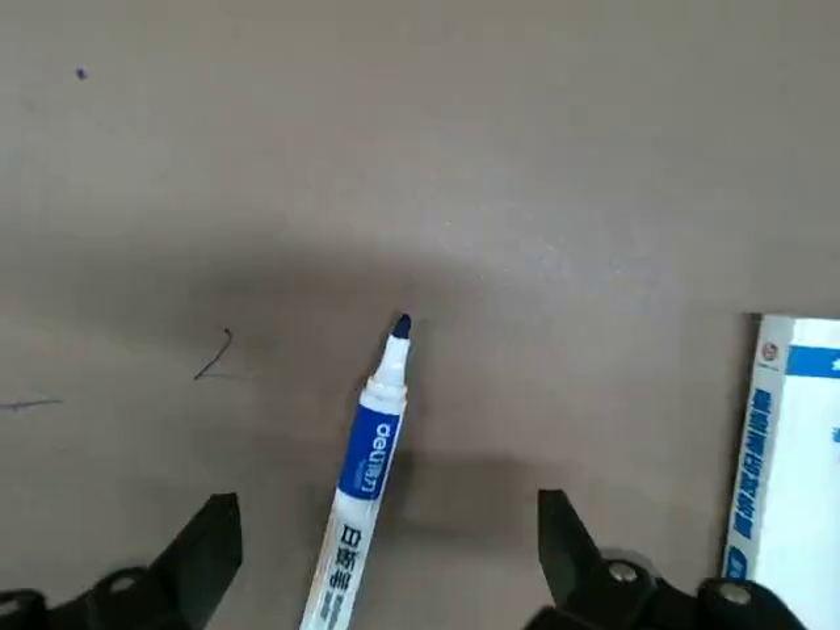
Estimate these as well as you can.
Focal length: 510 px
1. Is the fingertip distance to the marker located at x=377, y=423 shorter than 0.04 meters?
yes
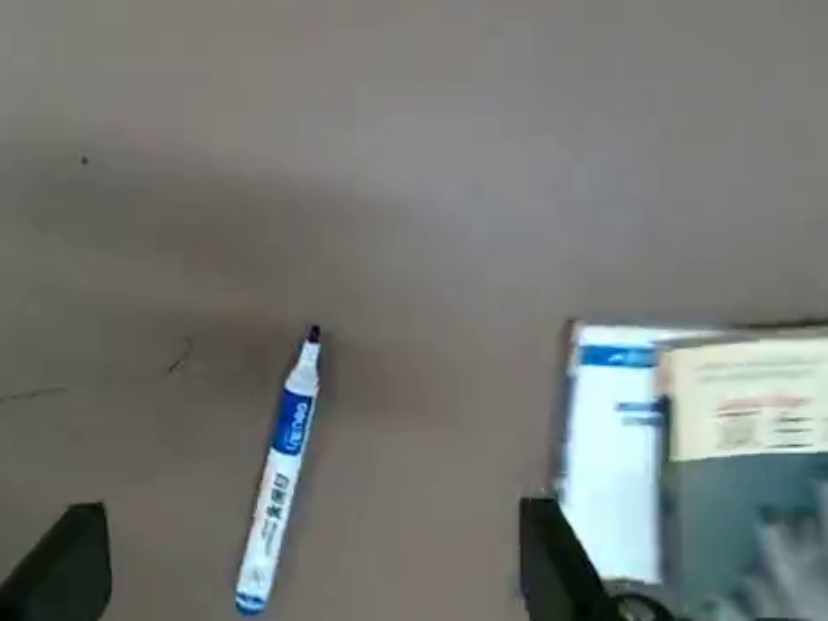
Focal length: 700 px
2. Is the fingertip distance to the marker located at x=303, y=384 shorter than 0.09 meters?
no
